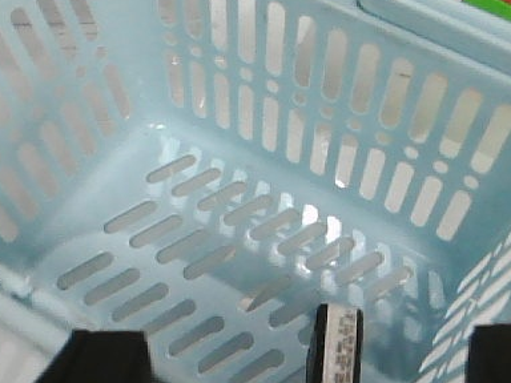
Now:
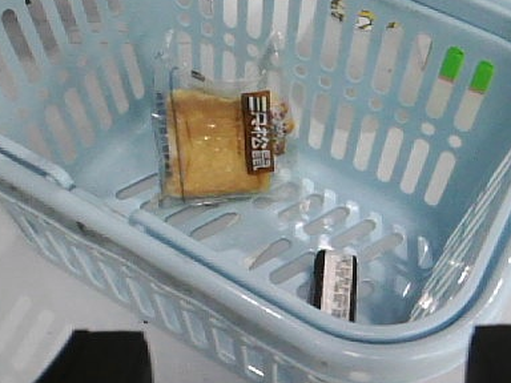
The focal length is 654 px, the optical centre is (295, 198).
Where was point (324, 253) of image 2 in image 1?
[326, 306]
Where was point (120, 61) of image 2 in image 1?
[103, 85]
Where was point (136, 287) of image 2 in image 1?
hidden
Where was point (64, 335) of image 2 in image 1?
out of view
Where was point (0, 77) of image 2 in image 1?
out of view
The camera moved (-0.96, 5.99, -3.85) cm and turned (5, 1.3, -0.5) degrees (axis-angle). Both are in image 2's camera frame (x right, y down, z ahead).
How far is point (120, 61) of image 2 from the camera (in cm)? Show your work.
Same point in image 1: (103, 85)
Lens distortion: small
Corrected for the turn = (103, 85) rotated by (-5, -1.3, 0.5) degrees = (90, 141)
Shift in y = 141 - 61 = 80 px
Pixels from centre = 141 - 198 = -57 px
Depth = (focal length * move down - pixels from centre * move ahead) / shift = (654 * 5.99 - (-57) * (-3.85)) / 80 = (3917.46 - 219.45) / 80 = 3698.01 / 80 = 46.2 cm
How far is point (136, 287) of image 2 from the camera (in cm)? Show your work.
Same point in image 1: hidden, so can't triangulate
Estimated depth ≈ 37.5 cm
